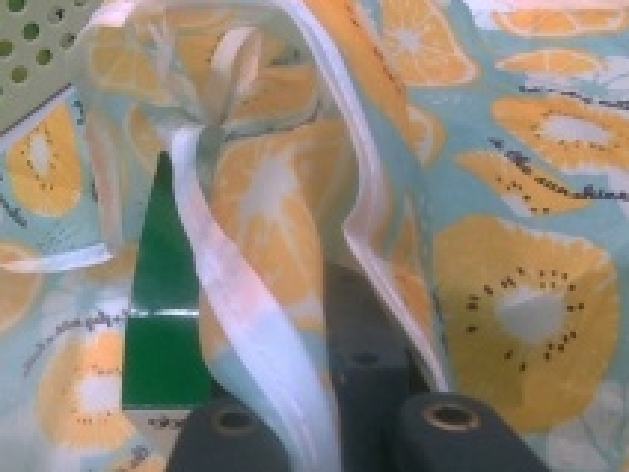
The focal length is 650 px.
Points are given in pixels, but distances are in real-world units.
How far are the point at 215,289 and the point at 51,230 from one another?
0.183 metres

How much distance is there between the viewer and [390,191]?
0.393 feet

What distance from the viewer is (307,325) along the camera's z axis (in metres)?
0.087

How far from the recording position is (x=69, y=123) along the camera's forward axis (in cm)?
23.6

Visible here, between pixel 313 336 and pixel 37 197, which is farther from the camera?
pixel 37 197

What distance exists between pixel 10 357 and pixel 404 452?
0.206m

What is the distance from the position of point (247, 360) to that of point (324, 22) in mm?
79

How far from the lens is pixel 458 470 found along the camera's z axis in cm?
6.3

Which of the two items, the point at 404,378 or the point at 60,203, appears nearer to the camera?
the point at 404,378

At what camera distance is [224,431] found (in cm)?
6.9

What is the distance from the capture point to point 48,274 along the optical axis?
0.241 metres

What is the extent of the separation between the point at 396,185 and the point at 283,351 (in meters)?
0.051

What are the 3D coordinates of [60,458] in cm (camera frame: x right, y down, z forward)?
(-8.5, 7.5, 20.5)

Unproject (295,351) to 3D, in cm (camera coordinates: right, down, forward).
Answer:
(-0.3, 1.5, 8.1)

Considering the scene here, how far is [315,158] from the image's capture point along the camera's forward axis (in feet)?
0.388

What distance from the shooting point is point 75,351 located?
0.229 metres

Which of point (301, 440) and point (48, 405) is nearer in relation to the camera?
point (301, 440)

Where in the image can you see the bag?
[583,221]
